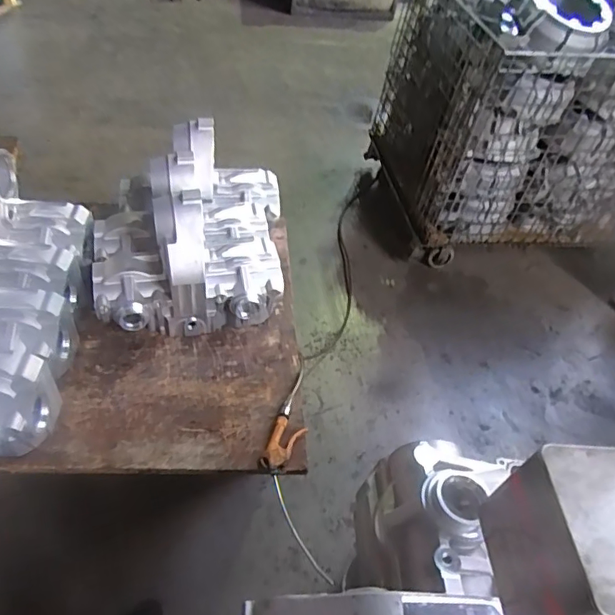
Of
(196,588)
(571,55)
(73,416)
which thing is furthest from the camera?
(571,55)

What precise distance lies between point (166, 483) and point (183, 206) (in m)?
0.997

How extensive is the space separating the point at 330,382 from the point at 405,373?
330 mm

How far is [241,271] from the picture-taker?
130.6cm

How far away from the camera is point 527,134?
2.105 meters

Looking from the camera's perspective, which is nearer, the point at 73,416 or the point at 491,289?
the point at 73,416

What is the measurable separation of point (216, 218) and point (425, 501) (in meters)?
1.009

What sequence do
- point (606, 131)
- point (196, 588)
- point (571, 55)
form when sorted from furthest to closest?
1. point (606, 131)
2. point (571, 55)
3. point (196, 588)

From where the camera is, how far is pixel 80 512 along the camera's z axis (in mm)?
1675

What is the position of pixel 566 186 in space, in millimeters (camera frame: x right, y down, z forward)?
(1059, -492, 2336)

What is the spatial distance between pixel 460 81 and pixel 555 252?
1010mm

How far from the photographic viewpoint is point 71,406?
113.8 cm

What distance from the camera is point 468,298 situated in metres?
2.445

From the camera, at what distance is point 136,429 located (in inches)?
44.20

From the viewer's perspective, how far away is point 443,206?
229.1 centimetres

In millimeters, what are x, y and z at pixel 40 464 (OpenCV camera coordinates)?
(-572, 337, 1019)

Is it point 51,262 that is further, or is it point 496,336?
point 496,336

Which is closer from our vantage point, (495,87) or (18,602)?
(18,602)

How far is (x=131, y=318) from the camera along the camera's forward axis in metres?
1.224

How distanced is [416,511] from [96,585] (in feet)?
4.538

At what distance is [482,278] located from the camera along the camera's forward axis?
254.1cm

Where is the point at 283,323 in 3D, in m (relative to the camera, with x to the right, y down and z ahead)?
(-0.074, 0.050, 1.416)

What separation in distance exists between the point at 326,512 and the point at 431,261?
134.9 cm
